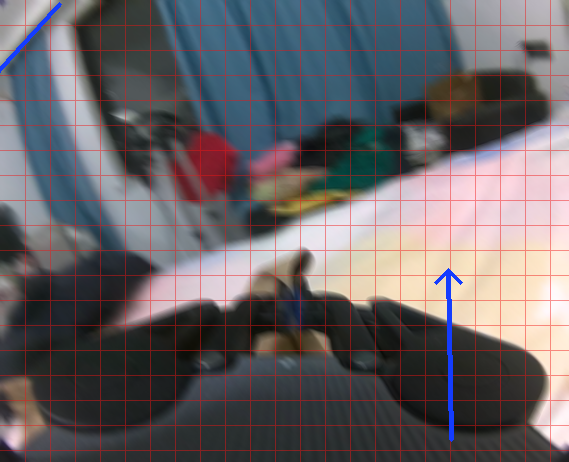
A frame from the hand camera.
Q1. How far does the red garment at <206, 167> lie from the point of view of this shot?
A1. 43.6 inches

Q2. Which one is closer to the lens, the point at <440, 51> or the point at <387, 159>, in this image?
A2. The point at <387, 159>

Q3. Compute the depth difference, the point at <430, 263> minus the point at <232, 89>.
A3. -37.9 inches

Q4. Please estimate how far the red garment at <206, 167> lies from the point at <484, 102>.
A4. 56.5 inches

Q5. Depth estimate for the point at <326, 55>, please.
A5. 47.7 inches

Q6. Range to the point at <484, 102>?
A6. 39.0 inches

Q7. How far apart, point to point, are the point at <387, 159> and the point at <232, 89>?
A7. 34.4 inches

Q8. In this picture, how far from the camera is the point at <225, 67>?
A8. 47.2 inches

